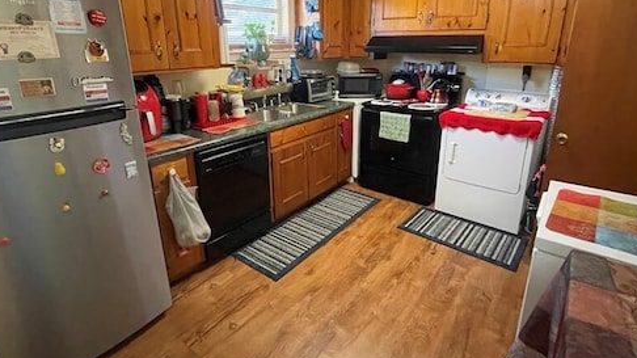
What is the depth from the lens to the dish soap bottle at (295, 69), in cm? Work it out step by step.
Edges: (292, 56), (297, 80)
True size across the line of sight ≈ 23.7 cm
Apparent size = √((297 − 292)² + (80 − 56)²) = 25 px
Focal length ≈ 330 px
Distance from the camera = focal length × true size ÷ apparent size = 330 × 23.7 ÷ 25 = 312.8 cm
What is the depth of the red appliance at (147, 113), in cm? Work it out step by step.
Edges: (139, 79), (153, 140)
True size across the line of sight ≈ 37.2 cm
Apparent size = √((153 − 139)² + (140 − 79)²) = 63 px
Distance from the camera = focal length × true size ÷ apparent size = 330 × 37.2 ÷ 63 = 194.9 cm
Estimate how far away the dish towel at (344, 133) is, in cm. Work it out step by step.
Edges: (344, 117), (347, 149)
True size across the line of sight ≈ 30.5 cm
Apparent size = √((347 − 344)² + (149 − 117)²) = 32 px
Distance from the camera = focal length × true size ÷ apparent size = 330 × 30.5 ÷ 32 = 314.5 cm
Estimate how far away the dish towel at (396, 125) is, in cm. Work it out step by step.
Edges: (379, 127), (411, 127)
True size across the line of sight ≈ 28.5 cm
Apparent size = 411 − 379 = 32 px
Distance from the camera = focal length × true size ÷ apparent size = 330 × 28.5 ÷ 32 = 293.9 cm
